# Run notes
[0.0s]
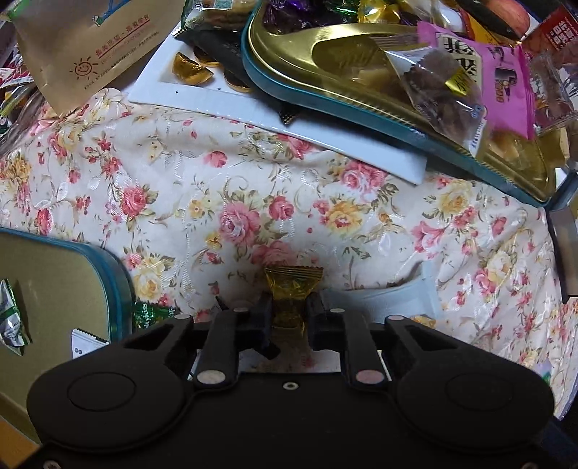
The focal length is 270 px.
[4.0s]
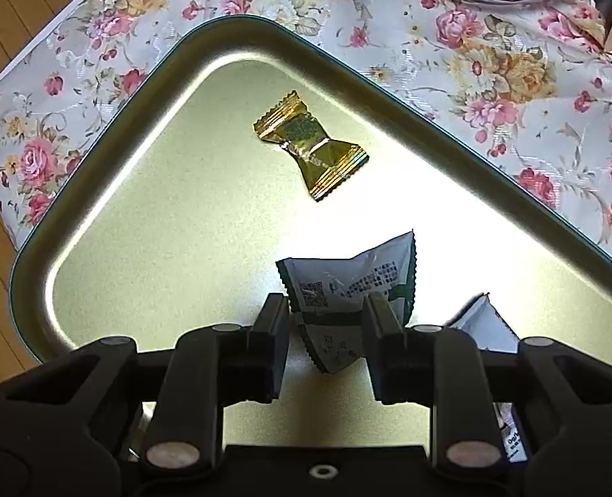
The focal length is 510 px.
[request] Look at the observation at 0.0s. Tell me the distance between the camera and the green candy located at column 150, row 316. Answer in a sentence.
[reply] The range from the camera to the green candy located at column 150, row 316 is 15.3 centimeters.
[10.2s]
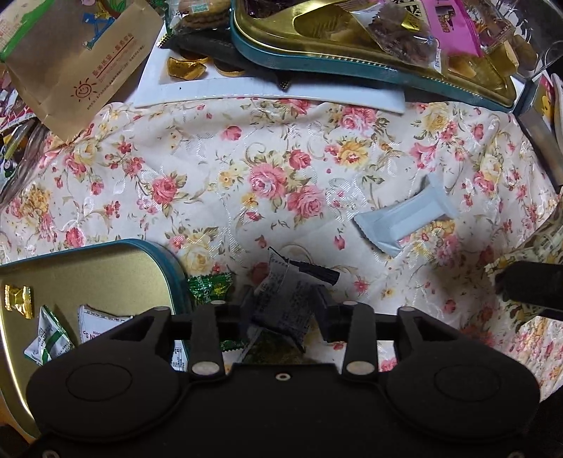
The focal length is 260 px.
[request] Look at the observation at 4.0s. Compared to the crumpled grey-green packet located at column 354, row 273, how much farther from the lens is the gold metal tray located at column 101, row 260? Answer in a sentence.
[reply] The additional distance from the camera to the gold metal tray located at column 101, row 260, beyond the crumpled grey-green packet located at column 354, row 273, is 3.7 centimeters.
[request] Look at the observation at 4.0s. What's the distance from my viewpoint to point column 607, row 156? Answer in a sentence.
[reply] Looking through the camera, point column 607, row 156 is about 23.2 centimeters away.
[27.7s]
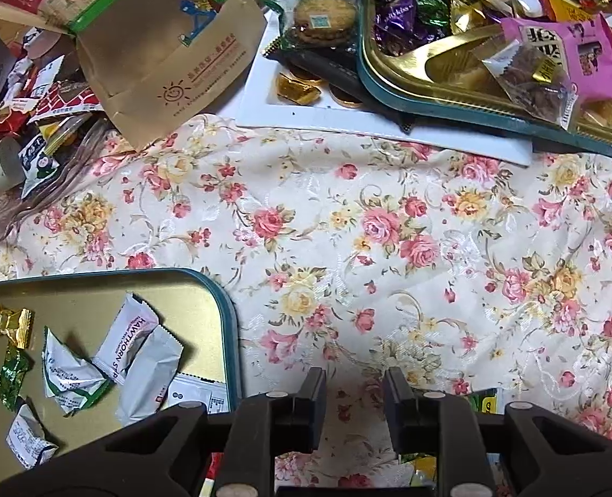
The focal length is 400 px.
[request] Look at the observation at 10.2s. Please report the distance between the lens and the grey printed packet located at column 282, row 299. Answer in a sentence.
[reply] The depth of the grey printed packet located at column 282, row 299 is 16.9 centimeters.
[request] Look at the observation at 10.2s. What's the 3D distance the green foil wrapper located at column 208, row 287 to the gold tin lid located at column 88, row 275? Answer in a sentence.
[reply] The segment joining the green foil wrapper located at column 208, row 287 and the gold tin lid located at column 88, row 275 has a length of 11.3 centimeters.
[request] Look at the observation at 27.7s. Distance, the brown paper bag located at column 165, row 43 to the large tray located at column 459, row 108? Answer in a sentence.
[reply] In the real scene, the brown paper bag located at column 165, row 43 and the large tray located at column 459, row 108 are separated by 21.1 centimeters, point to point.
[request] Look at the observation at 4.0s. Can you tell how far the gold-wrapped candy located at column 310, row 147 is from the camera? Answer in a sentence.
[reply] The estimated depth of the gold-wrapped candy located at column 310, row 147 from the camera is 24.0 centimeters.
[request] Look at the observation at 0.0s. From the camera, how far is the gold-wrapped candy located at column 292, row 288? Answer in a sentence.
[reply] By my estimate, the gold-wrapped candy located at column 292, row 288 is 14.7 centimeters from the camera.
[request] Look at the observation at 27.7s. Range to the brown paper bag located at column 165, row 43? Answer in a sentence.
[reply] Along the camera's viewing axis, the brown paper bag located at column 165, row 43 is 25.1 centimeters out.
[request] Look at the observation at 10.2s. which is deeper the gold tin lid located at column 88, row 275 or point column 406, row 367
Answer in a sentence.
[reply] Between point column 406, row 367 and the gold tin lid located at column 88, row 275, the one that lies farther from the camera is the gold tin lid located at column 88, row 275.
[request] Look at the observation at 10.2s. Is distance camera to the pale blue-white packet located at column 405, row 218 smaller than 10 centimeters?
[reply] no
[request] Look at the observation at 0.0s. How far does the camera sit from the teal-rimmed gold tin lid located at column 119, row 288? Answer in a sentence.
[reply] Along the camera's viewing axis, the teal-rimmed gold tin lid located at column 119, row 288 is 14.1 centimeters out.
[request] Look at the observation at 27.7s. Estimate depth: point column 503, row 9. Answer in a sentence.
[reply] The z-distance from the camera to point column 503, row 9 is 22.8 centimeters.
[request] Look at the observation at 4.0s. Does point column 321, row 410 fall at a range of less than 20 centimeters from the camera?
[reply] no
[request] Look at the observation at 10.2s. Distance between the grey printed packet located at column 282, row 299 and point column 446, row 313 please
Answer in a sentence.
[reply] Point column 446, row 313 lies at a distance from the grey printed packet located at column 282, row 299 of about 13.8 centimeters.
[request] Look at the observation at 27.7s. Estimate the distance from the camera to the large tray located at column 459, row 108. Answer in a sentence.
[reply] The distance between the lens and the large tray located at column 459, row 108 is 23.7 centimeters.
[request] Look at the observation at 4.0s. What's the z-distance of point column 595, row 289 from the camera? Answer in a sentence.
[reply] The range from the camera to point column 595, row 289 is 23.1 centimeters.
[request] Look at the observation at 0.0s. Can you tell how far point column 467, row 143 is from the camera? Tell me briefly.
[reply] Point column 467, row 143 sits 10.8 centimeters from the camera.
